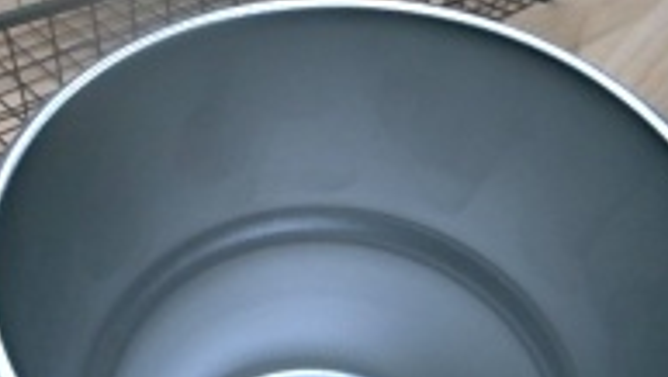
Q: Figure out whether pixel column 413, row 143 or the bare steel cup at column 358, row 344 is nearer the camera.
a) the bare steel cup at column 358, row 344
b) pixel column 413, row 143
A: b) pixel column 413, row 143
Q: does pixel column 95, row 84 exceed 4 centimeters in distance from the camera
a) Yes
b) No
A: a) Yes
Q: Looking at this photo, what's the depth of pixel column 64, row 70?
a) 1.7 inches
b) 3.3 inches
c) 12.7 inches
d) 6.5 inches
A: c) 12.7 inches
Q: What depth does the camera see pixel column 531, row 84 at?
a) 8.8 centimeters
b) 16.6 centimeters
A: a) 8.8 centimeters
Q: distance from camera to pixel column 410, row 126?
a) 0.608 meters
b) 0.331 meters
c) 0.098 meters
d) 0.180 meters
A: c) 0.098 meters
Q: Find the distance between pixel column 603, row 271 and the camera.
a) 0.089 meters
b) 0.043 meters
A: a) 0.089 meters
